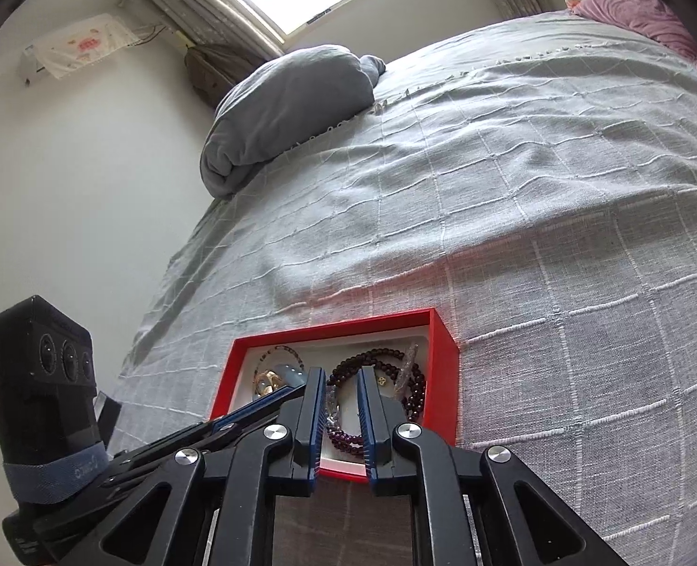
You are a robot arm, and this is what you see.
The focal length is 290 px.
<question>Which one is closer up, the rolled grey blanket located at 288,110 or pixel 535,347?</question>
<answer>Pixel 535,347 is closer.</answer>
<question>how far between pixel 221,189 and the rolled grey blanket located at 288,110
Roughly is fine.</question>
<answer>It comes to 12 inches.</answer>
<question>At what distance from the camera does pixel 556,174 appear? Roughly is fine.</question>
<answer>The camera is 8 inches from pixel 556,174.</answer>
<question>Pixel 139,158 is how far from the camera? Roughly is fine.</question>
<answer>Somewhere near 51 inches.</answer>
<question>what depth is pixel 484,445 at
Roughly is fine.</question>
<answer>5 inches.</answer>
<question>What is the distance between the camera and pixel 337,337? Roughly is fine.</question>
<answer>It's about 8 inches away.</answer>
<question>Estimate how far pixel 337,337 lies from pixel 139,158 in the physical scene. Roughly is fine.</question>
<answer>Straight line: 72 inches.</answer>
